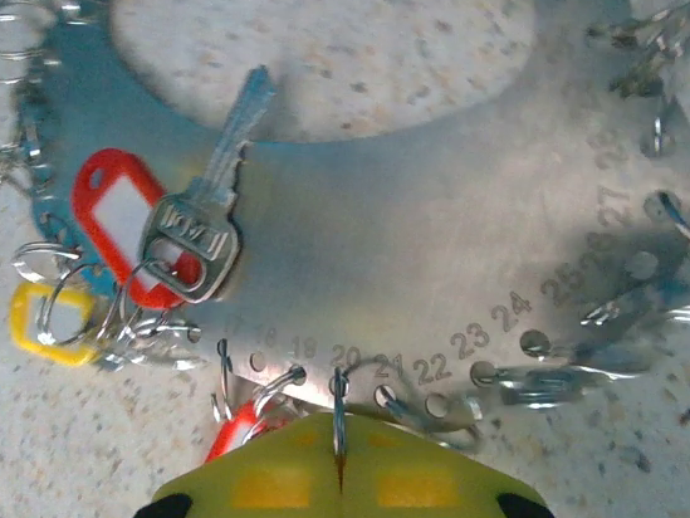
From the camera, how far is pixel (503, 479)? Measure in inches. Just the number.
2.7
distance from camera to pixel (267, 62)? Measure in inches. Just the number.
4.6
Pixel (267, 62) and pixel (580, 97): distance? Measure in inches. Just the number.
2.7
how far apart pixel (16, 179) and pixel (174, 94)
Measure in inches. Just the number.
2.9
